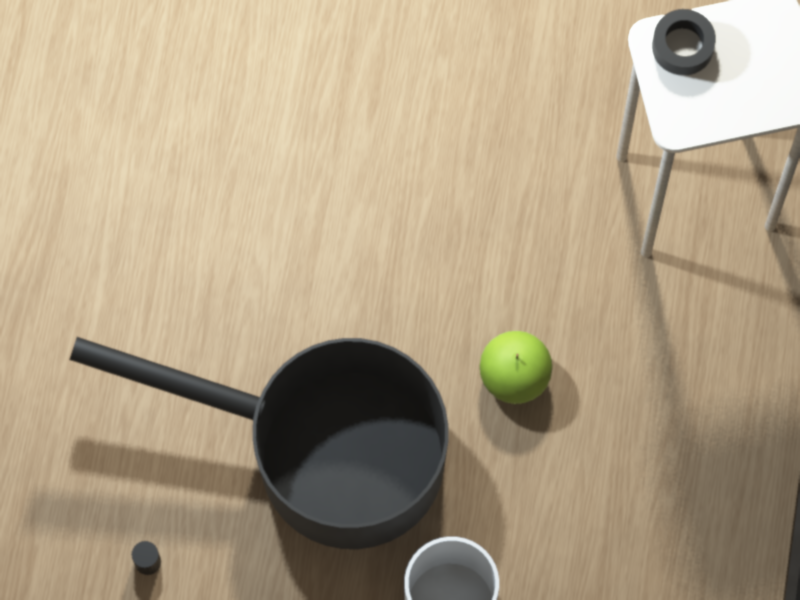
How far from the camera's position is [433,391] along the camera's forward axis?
8.732ft

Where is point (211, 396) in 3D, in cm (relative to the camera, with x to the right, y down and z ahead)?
(-16.3, 8.3, 264.6)

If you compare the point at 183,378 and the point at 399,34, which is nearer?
the point at 183,378

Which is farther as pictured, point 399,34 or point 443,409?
point 399,34

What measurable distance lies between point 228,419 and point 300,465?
0.258 ft

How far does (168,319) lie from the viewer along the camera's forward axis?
277.3cm

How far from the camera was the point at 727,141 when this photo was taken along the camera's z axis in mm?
2508

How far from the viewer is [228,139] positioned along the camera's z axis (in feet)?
9.269

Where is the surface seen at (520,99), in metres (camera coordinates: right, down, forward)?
(0.112, -0.186, 2.836)

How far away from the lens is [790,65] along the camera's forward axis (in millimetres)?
2524

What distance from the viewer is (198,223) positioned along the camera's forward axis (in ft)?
9.189

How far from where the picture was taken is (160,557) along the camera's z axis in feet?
8.858

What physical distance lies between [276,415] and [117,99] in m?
0.341

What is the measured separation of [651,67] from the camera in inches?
99.36

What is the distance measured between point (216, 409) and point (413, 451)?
18.1 cm

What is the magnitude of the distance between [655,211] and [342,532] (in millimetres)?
390
